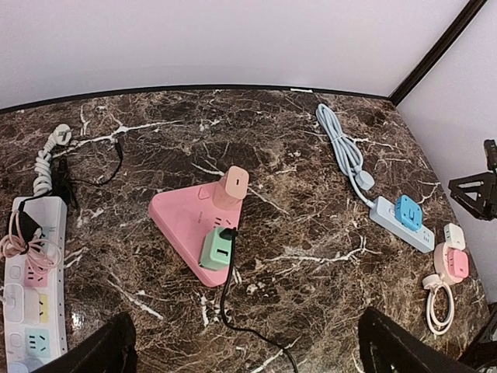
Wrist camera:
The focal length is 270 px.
How wide must the gripper open to fit around the green plug @ column 216, row 252?
1. 32 mm 2. 66 mm 3. 15 mm
1. 32 mm
How far do you reckon the blue plug @ column 408, row 210 is from the green plug @ column 216, row 252?
1. 381 mm 2. 197 mm
1. 381 mm
What depth would a depth sensor at the camera report for the white power strip @ column 382, row 214?
1. 437 mm 2. 233 mm
1. 437 mm
